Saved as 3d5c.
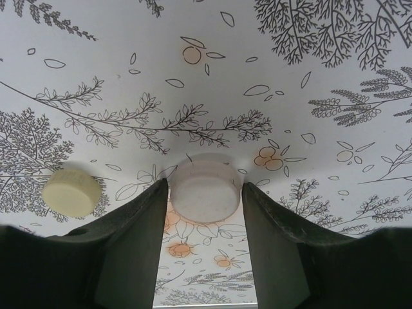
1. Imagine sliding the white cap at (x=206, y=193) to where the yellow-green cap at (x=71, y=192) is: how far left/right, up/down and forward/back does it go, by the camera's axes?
left by 76 millimetres, up by 0 millimetres and forward by 1 millimetre
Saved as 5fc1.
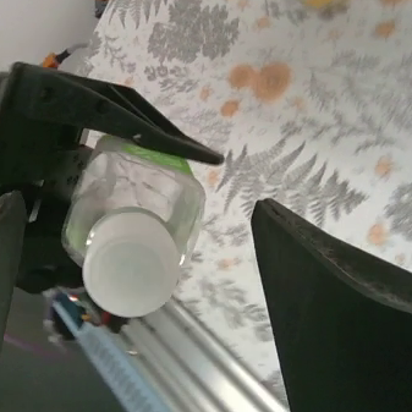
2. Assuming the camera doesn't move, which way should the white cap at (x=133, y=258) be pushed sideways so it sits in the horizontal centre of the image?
right
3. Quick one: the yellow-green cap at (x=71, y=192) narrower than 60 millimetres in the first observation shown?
yes
